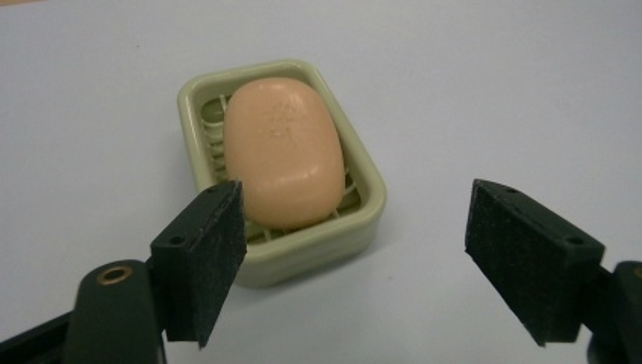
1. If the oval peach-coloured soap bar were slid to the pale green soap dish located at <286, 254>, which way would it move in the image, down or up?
Down.
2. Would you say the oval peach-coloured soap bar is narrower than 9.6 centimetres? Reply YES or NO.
YES.
